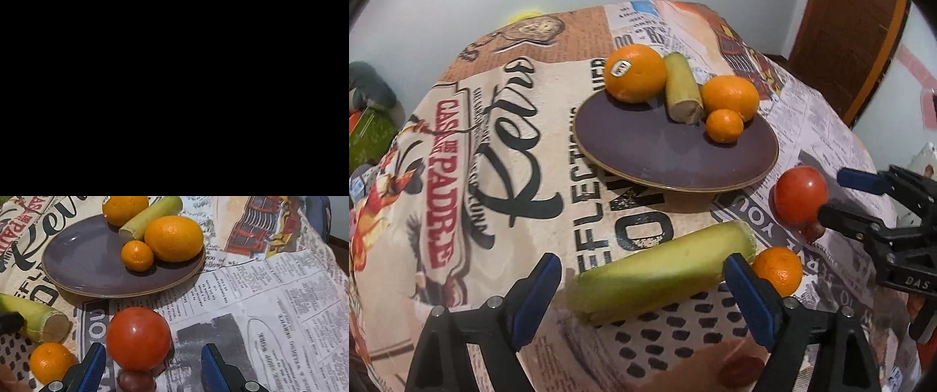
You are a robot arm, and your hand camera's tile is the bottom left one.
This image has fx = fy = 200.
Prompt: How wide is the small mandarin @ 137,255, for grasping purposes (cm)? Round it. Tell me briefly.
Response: 3cm wide.

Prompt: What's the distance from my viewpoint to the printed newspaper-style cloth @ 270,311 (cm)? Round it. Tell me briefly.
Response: Depth: 17cm.

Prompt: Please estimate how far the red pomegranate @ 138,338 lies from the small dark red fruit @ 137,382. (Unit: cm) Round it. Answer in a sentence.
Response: It's about 4cm.

